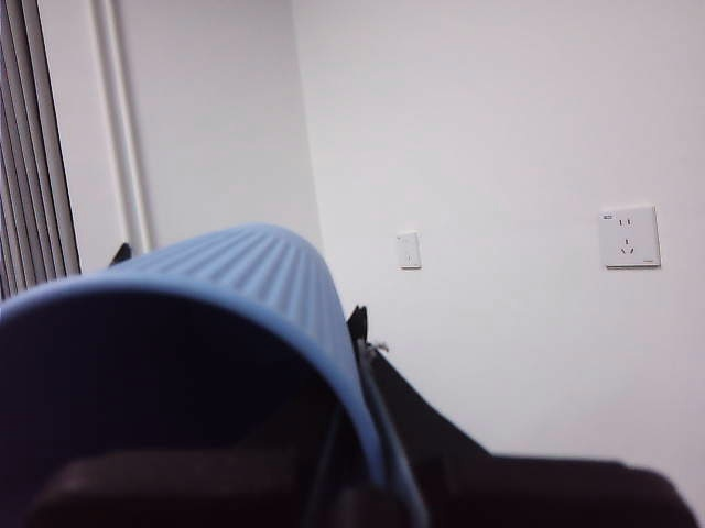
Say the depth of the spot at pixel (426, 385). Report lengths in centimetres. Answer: 115.4
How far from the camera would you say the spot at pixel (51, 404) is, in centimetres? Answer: 12.4
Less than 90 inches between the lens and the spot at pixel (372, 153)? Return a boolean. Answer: true
